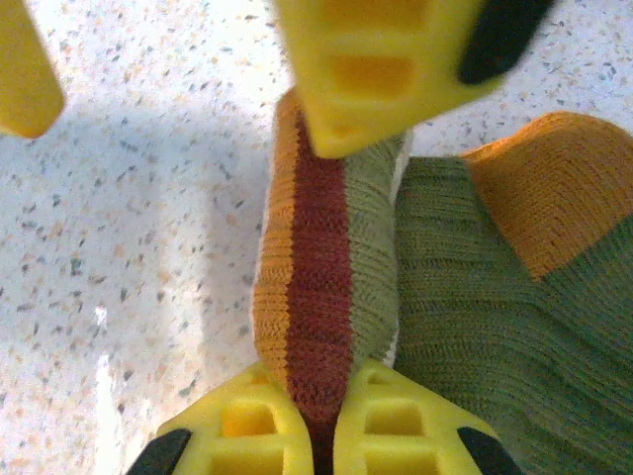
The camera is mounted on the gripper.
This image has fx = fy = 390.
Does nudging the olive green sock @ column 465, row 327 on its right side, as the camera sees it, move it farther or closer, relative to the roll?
closer
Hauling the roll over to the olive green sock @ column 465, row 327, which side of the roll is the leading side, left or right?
right
